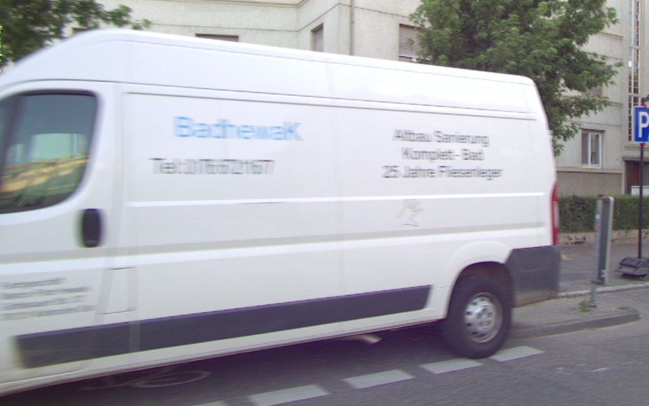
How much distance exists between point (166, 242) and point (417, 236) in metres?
1.90

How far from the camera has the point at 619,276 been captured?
8898mm

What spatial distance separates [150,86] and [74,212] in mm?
873

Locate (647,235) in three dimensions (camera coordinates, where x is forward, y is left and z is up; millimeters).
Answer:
(14913, -9093, -888)

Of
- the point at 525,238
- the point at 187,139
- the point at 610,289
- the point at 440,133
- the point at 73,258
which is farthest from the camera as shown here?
the point at 610,289

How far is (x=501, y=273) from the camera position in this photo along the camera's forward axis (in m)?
5.04

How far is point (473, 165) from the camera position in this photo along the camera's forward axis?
4.71m

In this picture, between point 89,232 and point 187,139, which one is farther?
point 187,139

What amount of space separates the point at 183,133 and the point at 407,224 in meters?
1.80

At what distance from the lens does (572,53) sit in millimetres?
11368

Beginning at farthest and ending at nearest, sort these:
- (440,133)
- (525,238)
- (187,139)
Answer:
(525,238)
(440,133)
(187,139)

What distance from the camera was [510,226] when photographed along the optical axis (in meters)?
4.88

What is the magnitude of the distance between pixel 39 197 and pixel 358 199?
80.8 inches

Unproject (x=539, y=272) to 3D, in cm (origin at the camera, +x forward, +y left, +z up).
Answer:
(498, -197, -61)

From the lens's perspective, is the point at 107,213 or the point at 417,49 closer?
the point at 107,213

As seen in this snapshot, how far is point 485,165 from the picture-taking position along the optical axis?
477 centimetres

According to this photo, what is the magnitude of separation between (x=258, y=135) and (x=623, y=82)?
1025 inches

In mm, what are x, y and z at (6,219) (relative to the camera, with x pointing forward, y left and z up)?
(3359, 1749, -84)

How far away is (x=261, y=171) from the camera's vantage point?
156 inches

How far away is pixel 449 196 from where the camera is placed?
4623 mm

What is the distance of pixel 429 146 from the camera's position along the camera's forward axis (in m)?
4.57

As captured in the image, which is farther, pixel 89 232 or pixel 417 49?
pixel 417 49

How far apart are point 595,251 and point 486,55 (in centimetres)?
514
